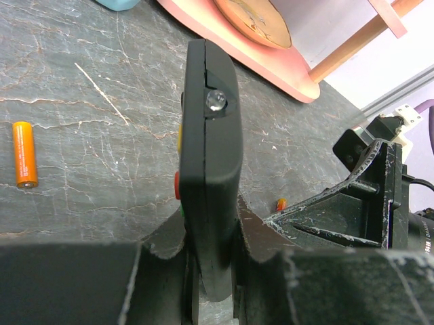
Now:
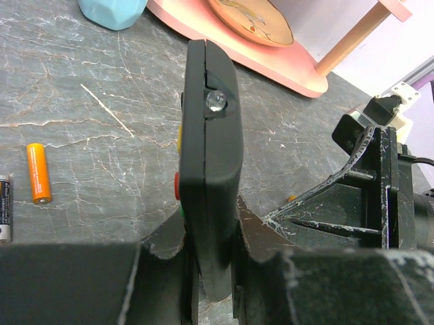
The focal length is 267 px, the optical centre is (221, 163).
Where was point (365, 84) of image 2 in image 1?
[354, 95]
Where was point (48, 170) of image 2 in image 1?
[35, 152]
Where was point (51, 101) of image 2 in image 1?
[42, 78]
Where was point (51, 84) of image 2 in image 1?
[42, 59]
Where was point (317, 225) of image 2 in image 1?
[318, 232]
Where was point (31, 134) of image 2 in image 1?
[18, 111]
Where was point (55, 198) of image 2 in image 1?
[41, 182]
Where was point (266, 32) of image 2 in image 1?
[266, 32]
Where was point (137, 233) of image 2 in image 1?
[127, 227]
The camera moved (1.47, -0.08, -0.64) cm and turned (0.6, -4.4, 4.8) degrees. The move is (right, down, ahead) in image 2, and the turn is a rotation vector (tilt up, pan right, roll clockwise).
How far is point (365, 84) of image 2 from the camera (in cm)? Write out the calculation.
Match in image 1: (354, 95)
Lens distortion: small
Corrected for the turn = (354, 95) rotated by (-0.6, 4.4, -4.8) degrees = (374, 83)
Parallax in x = 374 - 365 = 9 px, too small to triangulate
Estimated depth: about 77.9 cm
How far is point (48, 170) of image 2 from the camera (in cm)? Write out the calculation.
Match in image 1: (35, 152)
Lens distortion: small
Corrected for the turn = (35, 152) rotated by (-0.6, 4.4, -4.8) degrees = (64, 169)
Parallax in x = 64 - 48 = 16 px
Pixels from centre = 64 - 221 = -157 px
Depth = (focal length * move right - pixels from centre * move ahead) / parallax = (267 * 1.47 - (-157) * (-0.64)) / 16 = (392.49 - 100.48) / 16 = 292.01 / 16 = 18.3 cm
